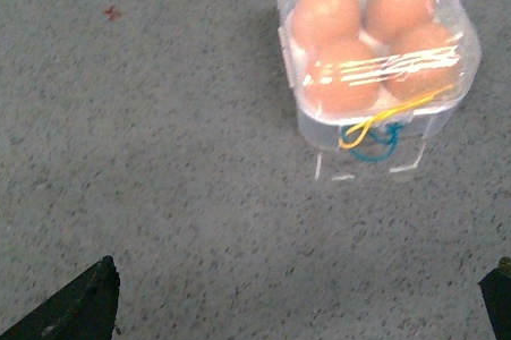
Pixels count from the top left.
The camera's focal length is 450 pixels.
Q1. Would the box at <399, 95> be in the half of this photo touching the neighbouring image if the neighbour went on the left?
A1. no

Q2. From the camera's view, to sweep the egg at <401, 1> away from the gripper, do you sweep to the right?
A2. yes

